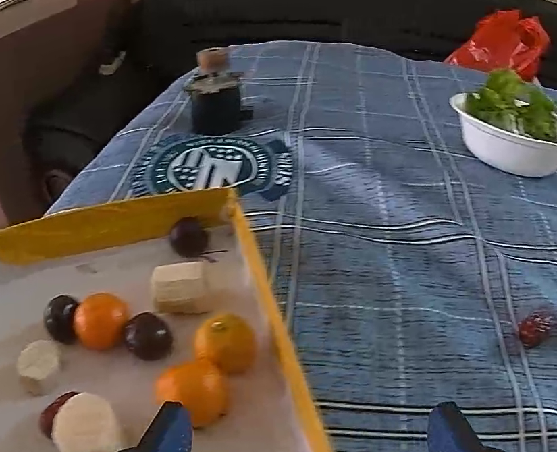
- distance camera the red fruit located at (536,328)
A. 0.453 meters B. 0.112 meters C. 0.225 meters
- C. 0.225 meters
- How far away from the viewer does the surface at (208,372) sit?
A. 0.094 meters B. 0.799 meters C. 0.192 meters D. 0.391 meters
- C. 0.192 meters
- Along the viewing direction, how far away is the yellow-rimmed tray located at (251,451)?
A. 0.185 meters B. 0.094 meters
- A. 0.185 meters
- Looking from the camera, how much further away is the surface at (300,16) than the surface at (390,67)?
A. 1.320 meters B. 0.776 meters
- B. 0.776 meters
- Is the surface at (450,314) in front of the surface at (447,218), as seen from the camera?
A. Yes B. No
- A. Yes
